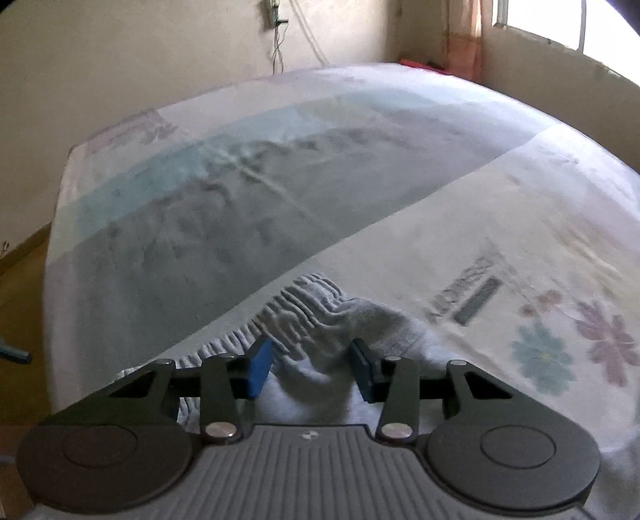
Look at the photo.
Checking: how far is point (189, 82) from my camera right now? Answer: Looking through the camera, point (189, 82) is about 118.9 centimetres away.
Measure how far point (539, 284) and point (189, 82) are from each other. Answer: Measured point to point, point (539, 284) and point (189, 82) are 161.6 centimetres apart.
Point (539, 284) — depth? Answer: The depth of point (539, 284) is 23.2 centimetres.
